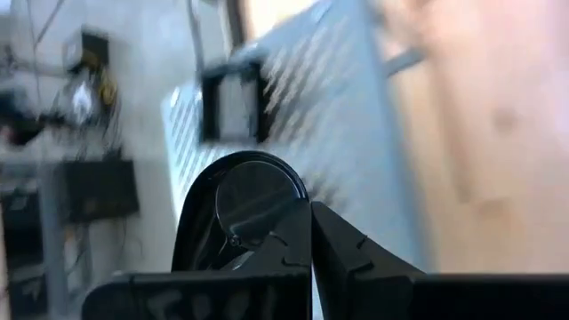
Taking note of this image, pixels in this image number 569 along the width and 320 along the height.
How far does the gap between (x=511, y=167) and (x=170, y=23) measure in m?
2.323

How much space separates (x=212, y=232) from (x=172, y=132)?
0.657ft

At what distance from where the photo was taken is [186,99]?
27.3cm

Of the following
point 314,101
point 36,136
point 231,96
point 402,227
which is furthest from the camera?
point 36,136

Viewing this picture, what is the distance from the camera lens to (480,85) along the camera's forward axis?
26.0cm

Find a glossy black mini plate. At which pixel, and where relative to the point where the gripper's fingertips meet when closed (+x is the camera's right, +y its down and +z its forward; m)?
[242,200], offset (-0.028, -0.004, 0.006)

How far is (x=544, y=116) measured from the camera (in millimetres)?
234

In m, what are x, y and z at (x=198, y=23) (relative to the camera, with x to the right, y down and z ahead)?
(-0.578, -0.911, 1.871)

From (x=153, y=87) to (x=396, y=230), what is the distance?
2427 millimetres

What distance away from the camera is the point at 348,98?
174mm

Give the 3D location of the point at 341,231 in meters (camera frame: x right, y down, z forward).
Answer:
(0.015, 0.019, 0.079)

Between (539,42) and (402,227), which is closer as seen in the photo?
(402,227)

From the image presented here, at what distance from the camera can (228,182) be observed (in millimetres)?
117

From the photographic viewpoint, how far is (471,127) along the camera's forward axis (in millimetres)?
265

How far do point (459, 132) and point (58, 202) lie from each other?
101.80 inches

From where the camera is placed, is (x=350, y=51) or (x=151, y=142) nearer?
(x=350, y=51)

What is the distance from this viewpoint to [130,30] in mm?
2432

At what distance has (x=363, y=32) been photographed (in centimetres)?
16.7
